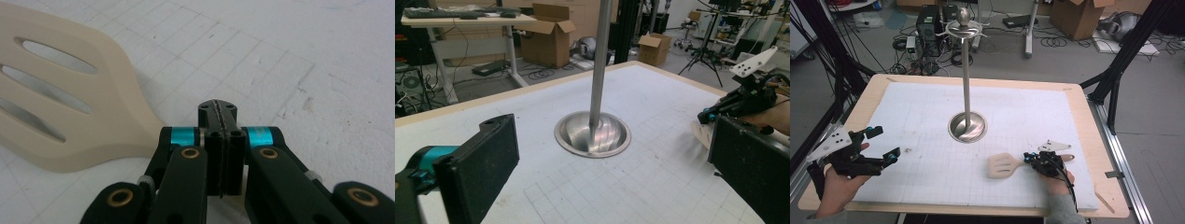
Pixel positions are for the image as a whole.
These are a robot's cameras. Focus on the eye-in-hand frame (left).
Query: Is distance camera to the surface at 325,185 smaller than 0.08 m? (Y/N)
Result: N
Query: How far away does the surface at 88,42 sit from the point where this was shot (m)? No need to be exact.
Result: 0.10
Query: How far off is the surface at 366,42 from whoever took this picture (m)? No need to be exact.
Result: 0.15
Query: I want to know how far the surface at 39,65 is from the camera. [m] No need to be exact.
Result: 0.09
